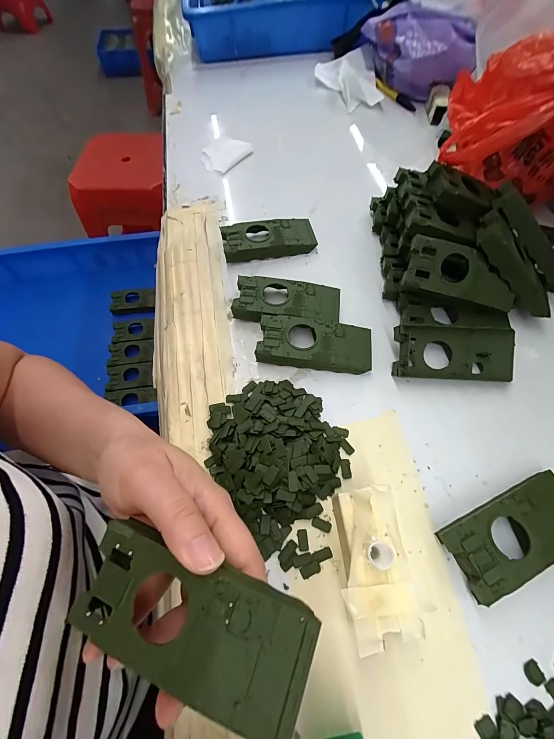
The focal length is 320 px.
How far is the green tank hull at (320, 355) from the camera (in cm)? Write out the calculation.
Edge pixels: (257, 342), (371, 356)
Real size ~ 10.8 cm
Apparent size = sqrt((371 - 257)**2 + (356 - 342)**2) = 115 px
Depth = focal length * real size / apparent size = 320 * 10.8 / 115 = 30.1 cm
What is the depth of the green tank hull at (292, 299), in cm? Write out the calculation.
Edge pixels: (232, 300), (339, 304)
Real size ~ 10.9 cm
Apparent size = sqrt((339 - 232)**2 + (304 - 300)**2) = 107 px
Depth = focal length * real size / apparent size = 320 * 10.9 / 107 = 32.6 cm
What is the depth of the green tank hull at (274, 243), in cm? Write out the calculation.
Edge pixels: (222, 245), (314, 234)
Real size ~ 10.6 cm
Apparent size = sqrt((314 - 222)**2 + (245 - 234)**2) = 93 px
Depth = focal length * real size / apparent size = 320 * 10.6 / 93 = 36.5 cm
